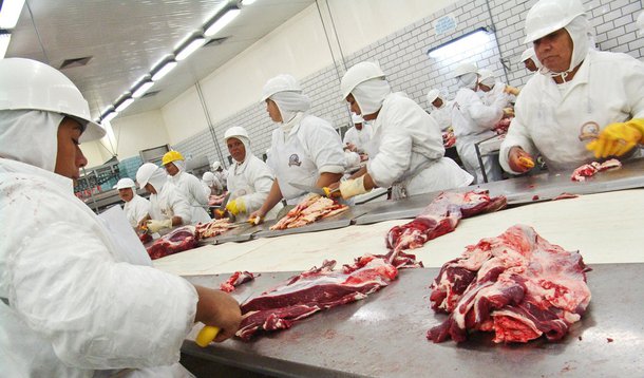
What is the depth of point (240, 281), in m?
2.627
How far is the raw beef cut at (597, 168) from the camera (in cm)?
272.1
